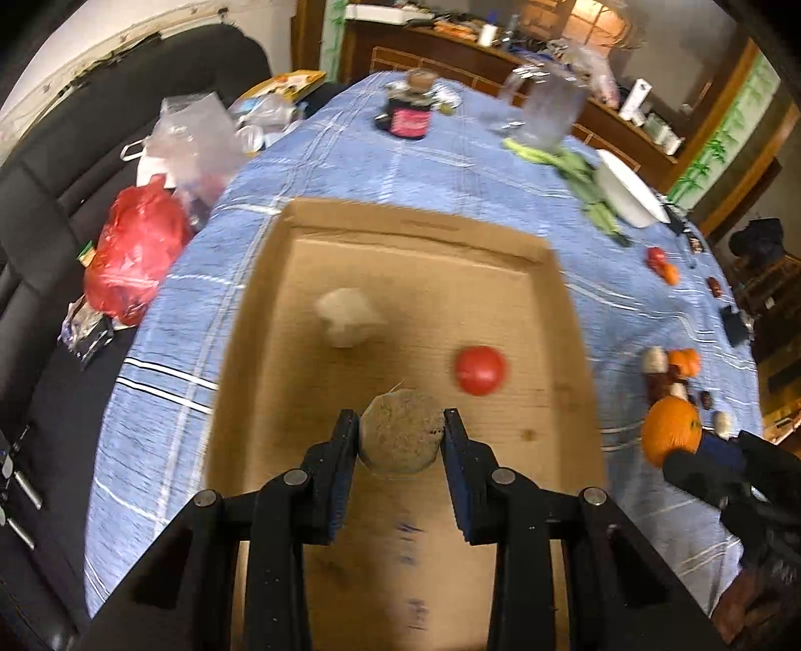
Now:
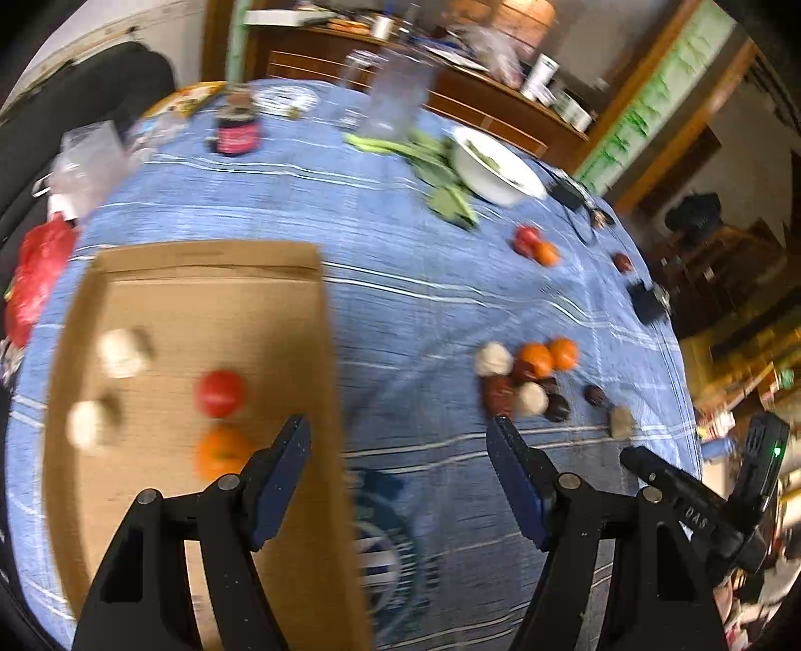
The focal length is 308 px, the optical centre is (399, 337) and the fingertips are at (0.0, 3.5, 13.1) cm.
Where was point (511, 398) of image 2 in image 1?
[668, 394]
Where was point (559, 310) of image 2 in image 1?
[684, 325]
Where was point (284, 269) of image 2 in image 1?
[507, 258]
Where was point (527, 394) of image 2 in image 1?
[676, 392]
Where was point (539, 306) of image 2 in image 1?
[674, 320]
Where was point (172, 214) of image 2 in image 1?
[363, 181]
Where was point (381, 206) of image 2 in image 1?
[555, 213]
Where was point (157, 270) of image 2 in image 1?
[367, 234]
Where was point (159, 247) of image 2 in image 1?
[380, 208]
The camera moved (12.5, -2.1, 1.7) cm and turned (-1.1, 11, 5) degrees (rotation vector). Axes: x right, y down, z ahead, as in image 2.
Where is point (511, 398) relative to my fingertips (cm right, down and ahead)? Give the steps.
In image 1: (668, 394)
Lens distortion: too large to triangulate
Depth ~ 22.7 cm
Right of the camera ~ 8.8 cm
Down from the camera ~ 4.8 cm
From the fingertips = (right, down, depth) - fingertips = (8.8, 4.8, 22.7) - (0.0, 3.5, 13.1) = (8.8, 1.3, 9.6) cm
Between the fingers? no
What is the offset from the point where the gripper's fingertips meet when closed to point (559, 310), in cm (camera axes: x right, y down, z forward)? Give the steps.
In image 1: (684, 325)
Lens distortion: too large to triangulate
Depth ~ 31.1 cm
Right of the camera ~ 18.0 cm
Down from the camera ~ -3.0 cm
From the fingertips = (right, down, depth) - fingertips = (18.0, -3.0, 31.1) - (0.0, 3.5, 13.1) = (18.0, -6.5, 18.0) cm
Between the fingers? no
